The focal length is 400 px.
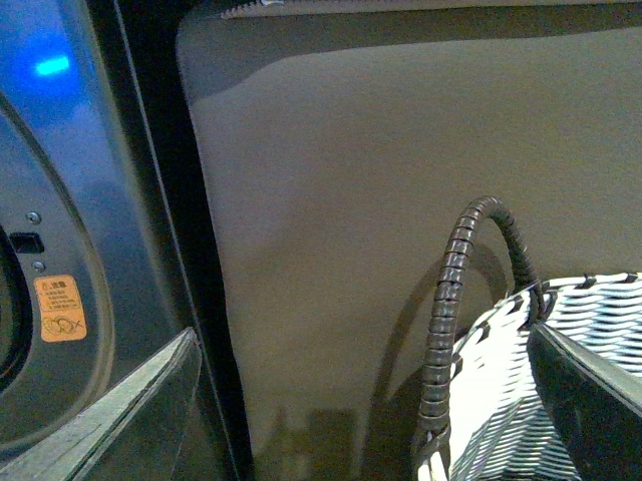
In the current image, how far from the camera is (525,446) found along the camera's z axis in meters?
0.38

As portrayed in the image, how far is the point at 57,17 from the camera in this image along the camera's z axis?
0.640ft

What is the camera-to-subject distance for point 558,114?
0.23 metres

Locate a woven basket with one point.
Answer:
(511,426)

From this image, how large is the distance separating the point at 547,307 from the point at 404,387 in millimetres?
138

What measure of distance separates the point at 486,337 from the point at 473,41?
0.17 m

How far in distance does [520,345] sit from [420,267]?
0.290ft

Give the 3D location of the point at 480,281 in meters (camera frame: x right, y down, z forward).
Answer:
(0.118, 0.027, 0.294)

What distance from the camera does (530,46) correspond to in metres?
0.22

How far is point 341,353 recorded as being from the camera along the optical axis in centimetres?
32.9

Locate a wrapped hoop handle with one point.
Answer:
(446, 301)

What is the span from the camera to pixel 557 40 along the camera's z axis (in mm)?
215

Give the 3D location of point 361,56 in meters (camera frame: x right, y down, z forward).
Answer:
(0.022, -0.105, 0.220)

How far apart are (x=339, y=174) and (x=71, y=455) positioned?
0.697 feet

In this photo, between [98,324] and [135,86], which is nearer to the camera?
[135,86]

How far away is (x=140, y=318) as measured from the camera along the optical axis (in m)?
0.30

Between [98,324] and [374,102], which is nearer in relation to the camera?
[374,102]

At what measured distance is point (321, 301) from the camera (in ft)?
1.00

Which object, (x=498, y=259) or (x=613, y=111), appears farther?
(x=498, y=259)
